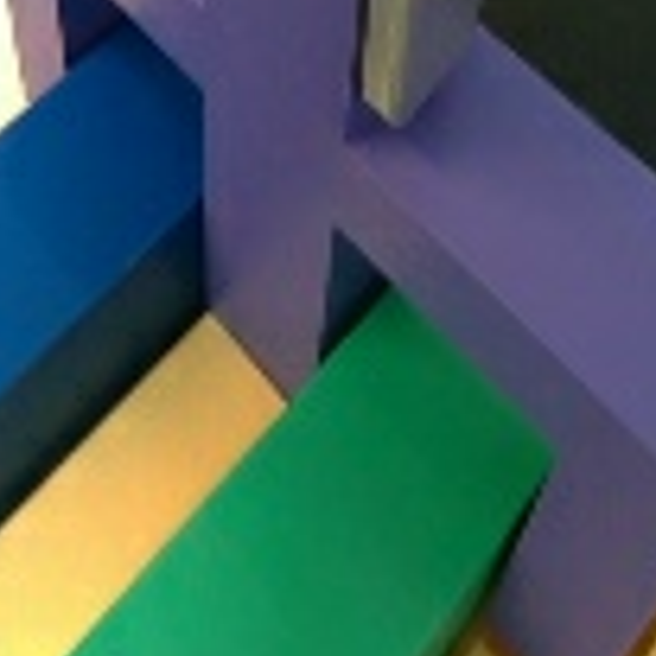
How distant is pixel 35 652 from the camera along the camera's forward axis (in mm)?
178

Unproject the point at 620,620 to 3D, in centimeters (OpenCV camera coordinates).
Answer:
(4.3, 3.2, 15.2)

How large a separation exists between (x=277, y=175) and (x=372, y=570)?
0.05 m

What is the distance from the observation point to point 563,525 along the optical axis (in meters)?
0.15

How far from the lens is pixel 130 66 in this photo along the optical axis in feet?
0.65

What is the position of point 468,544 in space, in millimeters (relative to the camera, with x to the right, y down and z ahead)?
(22, 26, 167)

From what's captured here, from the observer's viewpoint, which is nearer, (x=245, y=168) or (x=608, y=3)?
(x=245, y=168)

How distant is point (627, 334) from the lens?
13.5 cm

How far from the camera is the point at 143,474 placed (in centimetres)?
19.2

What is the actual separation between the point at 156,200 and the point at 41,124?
1.07 inches

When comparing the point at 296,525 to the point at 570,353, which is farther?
the point at 296,525

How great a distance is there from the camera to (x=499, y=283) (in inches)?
5.36

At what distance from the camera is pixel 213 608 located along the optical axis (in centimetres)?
15.9

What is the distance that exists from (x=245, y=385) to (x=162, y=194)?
0.114ft

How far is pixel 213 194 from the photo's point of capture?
18.1cm

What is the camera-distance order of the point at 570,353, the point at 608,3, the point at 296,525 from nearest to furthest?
the point at 570,353 < the point at 296,525 < the point at 608,3

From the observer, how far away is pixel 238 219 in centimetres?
17.7

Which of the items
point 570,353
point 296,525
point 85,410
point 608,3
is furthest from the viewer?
point 608,3

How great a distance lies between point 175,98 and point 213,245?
25 mm

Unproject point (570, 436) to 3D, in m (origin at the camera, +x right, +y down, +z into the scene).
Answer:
(0.033, 0.011, 0.140)

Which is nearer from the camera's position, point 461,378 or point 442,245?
point 442,245

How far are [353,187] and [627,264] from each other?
3.9 cm

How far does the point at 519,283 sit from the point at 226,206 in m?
0.06
